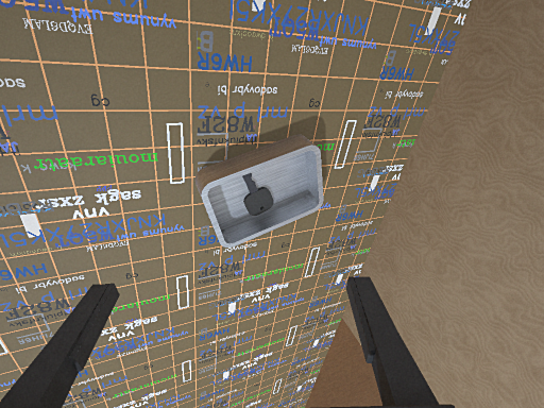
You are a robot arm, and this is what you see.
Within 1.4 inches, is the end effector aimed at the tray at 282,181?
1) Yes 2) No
2)

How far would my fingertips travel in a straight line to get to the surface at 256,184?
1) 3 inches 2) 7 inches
2)

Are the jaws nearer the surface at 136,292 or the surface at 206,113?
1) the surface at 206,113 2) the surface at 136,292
1)

